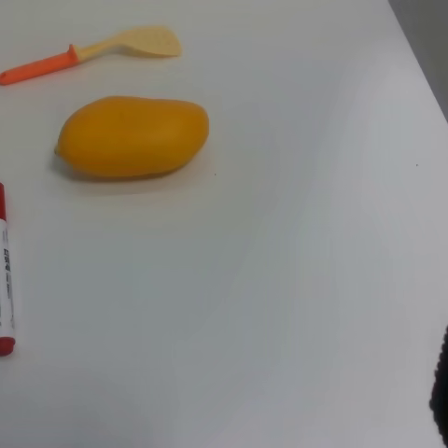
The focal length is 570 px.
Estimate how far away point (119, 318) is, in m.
0.406
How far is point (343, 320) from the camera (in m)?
0.405
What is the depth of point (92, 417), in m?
0.364
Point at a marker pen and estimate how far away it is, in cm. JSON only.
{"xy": [0, 307], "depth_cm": 40.6}
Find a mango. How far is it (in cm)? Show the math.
Location: (120, 135)
Opposite edges: (60, 137), (207, 137)
Span in the image = 207 − 60 = 147 px
True span ≈ 11.8 cm
Depth = focal length × true span / span in the image = 570 × 11.8 / 147 = 45.8 cm
